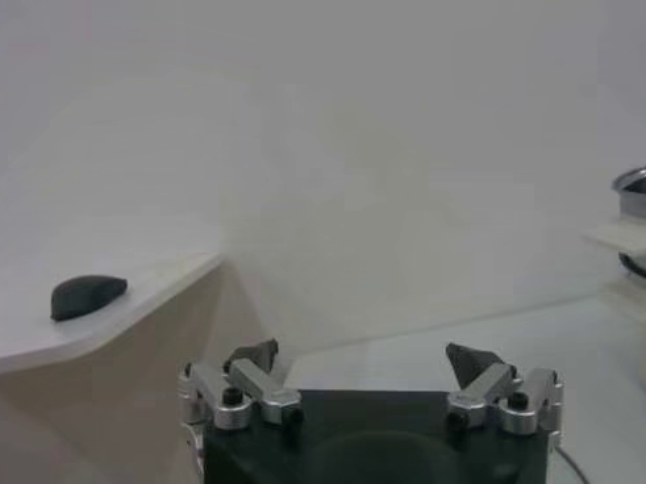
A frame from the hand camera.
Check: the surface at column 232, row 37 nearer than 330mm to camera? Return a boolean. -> False
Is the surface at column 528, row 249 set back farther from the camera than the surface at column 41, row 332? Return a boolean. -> True
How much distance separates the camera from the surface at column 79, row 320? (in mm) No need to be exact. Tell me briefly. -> Approximately 528mm.
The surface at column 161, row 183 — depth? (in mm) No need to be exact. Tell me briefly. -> 717mm.
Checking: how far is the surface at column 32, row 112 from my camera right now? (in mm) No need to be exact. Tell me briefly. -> 713mm.
